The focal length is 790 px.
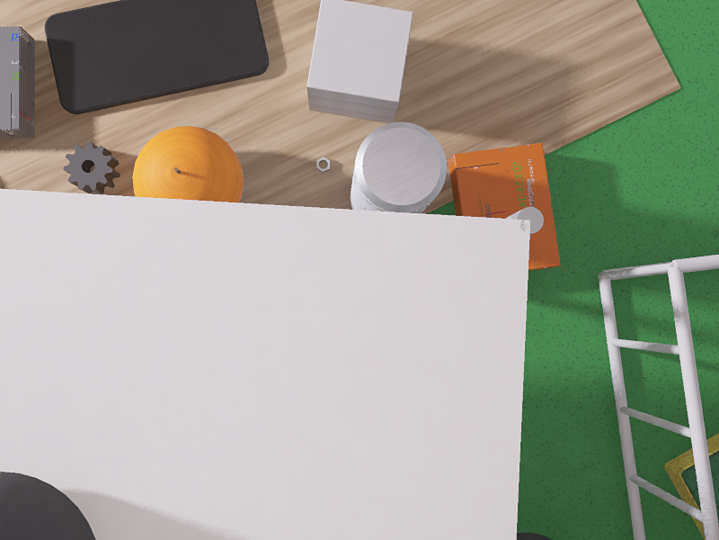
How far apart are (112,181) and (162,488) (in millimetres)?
377

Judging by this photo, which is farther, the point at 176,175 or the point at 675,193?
the point at 675,193

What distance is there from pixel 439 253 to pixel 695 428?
0.279m

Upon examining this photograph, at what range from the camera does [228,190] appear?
0.530 meters

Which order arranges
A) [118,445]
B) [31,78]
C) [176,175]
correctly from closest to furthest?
1. [118,445]
2. [176,175]
3. [31,78]

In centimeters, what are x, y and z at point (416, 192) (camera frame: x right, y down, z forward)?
(3.3, -4.4, 45.3)

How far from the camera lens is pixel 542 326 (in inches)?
23.16

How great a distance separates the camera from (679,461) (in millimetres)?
575

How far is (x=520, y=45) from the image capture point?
0.596 meters

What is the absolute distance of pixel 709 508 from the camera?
0.454 meters

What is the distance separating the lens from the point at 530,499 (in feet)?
1.908

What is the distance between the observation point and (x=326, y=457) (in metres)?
0.252

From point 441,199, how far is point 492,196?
0.139ft

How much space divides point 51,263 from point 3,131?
0.356m

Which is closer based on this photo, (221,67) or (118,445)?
(118,445)

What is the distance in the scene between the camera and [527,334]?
1.927 feet

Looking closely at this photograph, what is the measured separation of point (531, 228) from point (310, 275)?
73 mm

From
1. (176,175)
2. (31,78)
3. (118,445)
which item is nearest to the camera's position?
(118,445)

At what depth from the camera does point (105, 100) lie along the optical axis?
22.66 inches

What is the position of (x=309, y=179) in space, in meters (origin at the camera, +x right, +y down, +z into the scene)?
(-0.037, -0.067, 0.586)

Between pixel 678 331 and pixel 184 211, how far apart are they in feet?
1.060

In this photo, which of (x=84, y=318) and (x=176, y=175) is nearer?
(x=84, y=318)

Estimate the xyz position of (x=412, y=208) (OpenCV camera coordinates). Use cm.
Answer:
(3.0, -3.5, 45.5)
